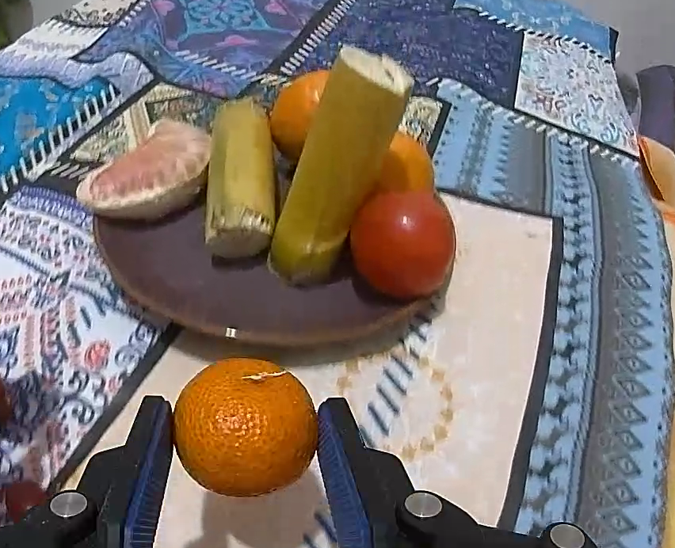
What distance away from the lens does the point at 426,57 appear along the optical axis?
41.7cm

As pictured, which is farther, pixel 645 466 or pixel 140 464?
pixel 645 466

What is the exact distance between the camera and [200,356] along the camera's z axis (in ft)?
0.69

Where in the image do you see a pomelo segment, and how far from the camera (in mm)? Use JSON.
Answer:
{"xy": [146, 182], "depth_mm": 243}

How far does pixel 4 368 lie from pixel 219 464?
15.9cm

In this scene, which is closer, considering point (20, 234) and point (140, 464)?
point (140, 464)

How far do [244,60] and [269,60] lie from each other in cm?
2.3

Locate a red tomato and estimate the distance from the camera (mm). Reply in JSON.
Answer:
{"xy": [402, 240], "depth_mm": 206}

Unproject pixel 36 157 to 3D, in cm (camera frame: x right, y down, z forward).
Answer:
(-21.1, -8.7, 29.6)

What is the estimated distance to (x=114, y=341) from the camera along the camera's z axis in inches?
8.33

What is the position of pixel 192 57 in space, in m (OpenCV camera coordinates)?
(-0.126, -0.203, 0.409)

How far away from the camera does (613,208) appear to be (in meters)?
0.30

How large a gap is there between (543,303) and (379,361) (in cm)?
9.9

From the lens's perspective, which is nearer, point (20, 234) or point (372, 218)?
point (372, 218)

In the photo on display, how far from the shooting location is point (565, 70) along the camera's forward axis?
417mm

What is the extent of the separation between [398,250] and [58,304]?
0.559 feet

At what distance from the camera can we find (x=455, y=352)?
225 millimetres

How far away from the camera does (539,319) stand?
9.40 inches

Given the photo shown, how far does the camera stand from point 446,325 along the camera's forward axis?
0.23 m
